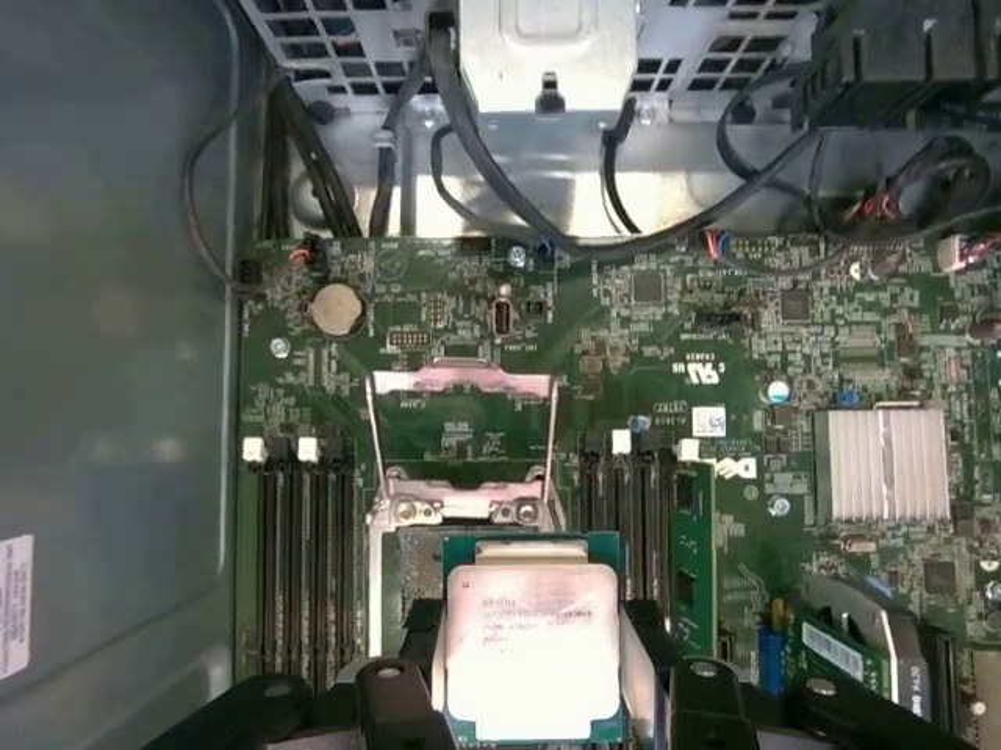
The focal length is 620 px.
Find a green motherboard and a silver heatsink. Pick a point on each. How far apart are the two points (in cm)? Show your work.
Green motherboard: pixel (696, 371), depth ≈ 24.2 cm
Silver heatsink: pixel (884, 457), depth ≈ 22.8 cm
Offset across the image ≈ 7.3 cm
Depth offset = 24.2 - 22.8 = 1.4 cm
Distance = sqrt(offset across the image^2 + depth offset^2) = sqrt(7.3^2 + 1.4^2) = 7.4 cm
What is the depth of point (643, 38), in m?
0.220
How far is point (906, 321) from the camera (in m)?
0.242
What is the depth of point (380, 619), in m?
0.236
